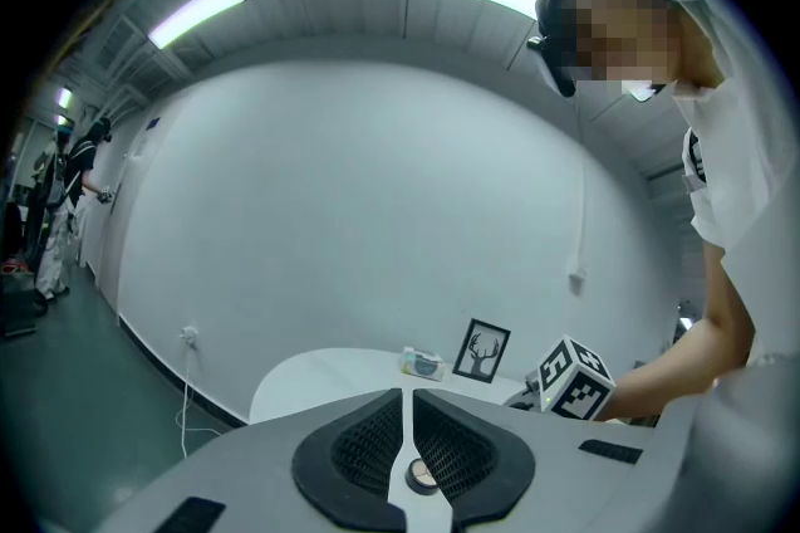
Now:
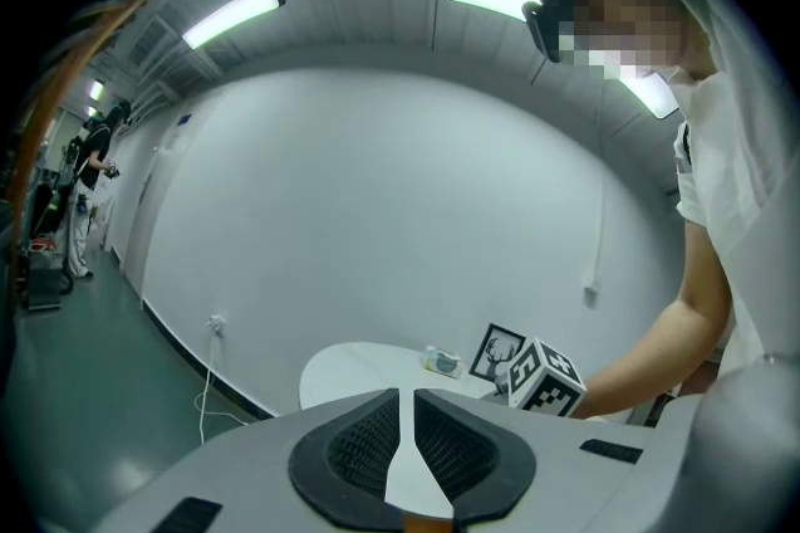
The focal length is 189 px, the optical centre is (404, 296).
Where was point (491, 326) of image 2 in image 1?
[473, 321]
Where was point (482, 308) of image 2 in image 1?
[464, 303]
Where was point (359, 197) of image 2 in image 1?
[327, 192]
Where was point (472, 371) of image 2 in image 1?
[456, 370]
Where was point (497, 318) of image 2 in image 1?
[480, 313]
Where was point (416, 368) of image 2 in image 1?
[393, 372]
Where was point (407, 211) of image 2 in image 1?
[378, 204]
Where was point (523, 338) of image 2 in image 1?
[507, 332]
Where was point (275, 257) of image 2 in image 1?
[243, 261]
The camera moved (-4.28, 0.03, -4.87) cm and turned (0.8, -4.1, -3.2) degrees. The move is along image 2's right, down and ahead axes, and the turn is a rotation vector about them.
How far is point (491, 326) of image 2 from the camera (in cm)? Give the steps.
In image 1: (473, 321)
Lens distortion: small
Corrected for the turn = (473, 321) rotated by (-0.8, 4.1, 3.2) degrees = (487, 329)
Parallax in x = 487 - 491 = -4 px, too small to triangulate
Depth by eye: about 64.6 cm
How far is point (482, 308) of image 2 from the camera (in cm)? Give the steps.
In image 1: (464, 303)
Lens distortion: small
Corrected for the turn = (464, 303) rotated by (-0.8, 4.1, 3.2) degrees = (479, 310)
Parallax in x = 479 - 482 = -3 px, too small to triangulate
Depth by eye: about 75.2 cm
